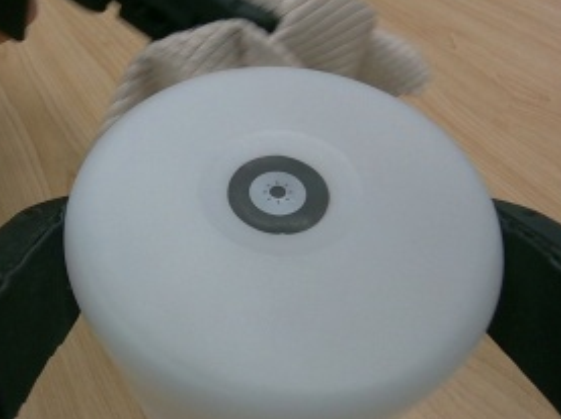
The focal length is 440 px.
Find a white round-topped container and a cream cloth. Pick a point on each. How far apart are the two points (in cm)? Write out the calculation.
White round-topped container: at (284, 254), depth ~ 6.5 cm
Cream cloth: at (325, 39), depth ~ 12.1 cm
Gap across the image ~ 5.4 cm
Depth gap = 12.1 - 6.5 = 5.6 cm
Distance = sqrt(gap across the image**2 + depth gap**2) = sqrt(5.4**2 + 5.6**2) = 7.8 cm
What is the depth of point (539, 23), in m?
0.35
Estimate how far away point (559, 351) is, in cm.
6.7
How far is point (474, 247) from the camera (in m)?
0.07
